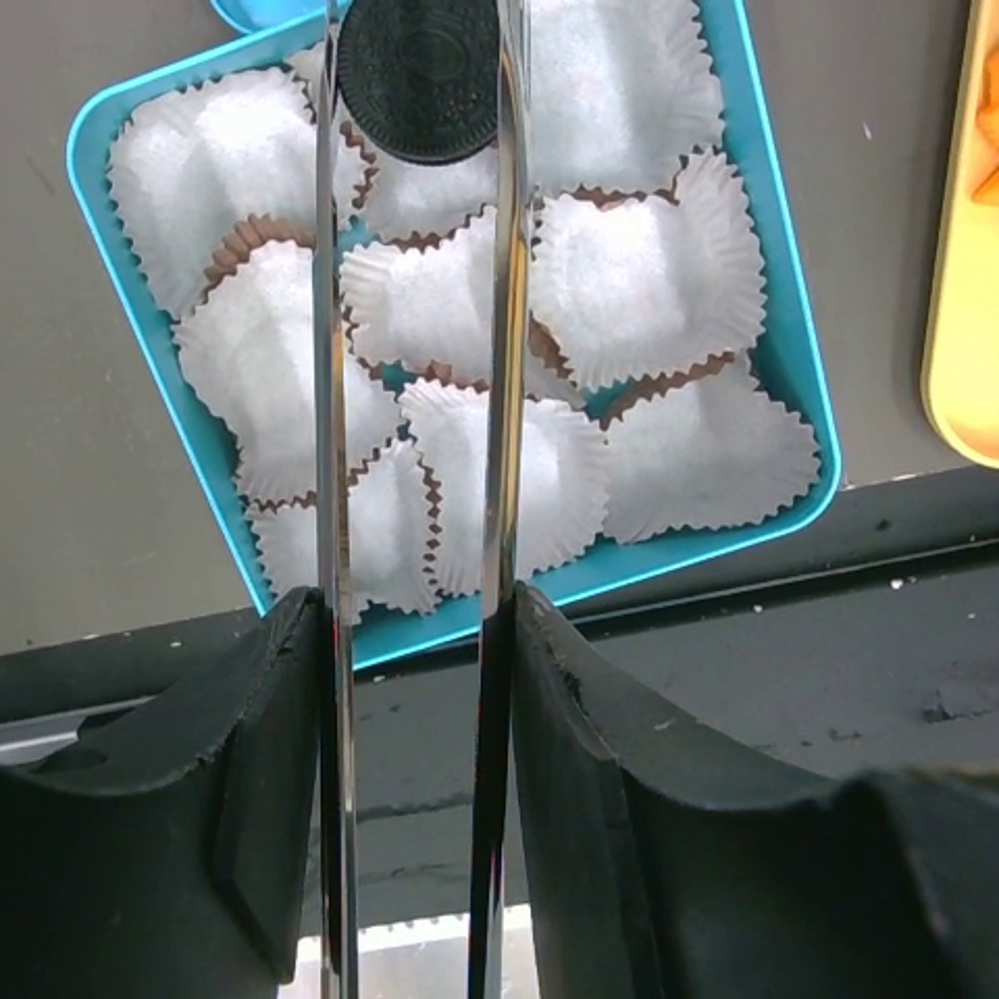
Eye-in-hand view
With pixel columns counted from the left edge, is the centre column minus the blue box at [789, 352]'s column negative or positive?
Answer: negative
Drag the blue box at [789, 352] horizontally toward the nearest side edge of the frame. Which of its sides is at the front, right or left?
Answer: right
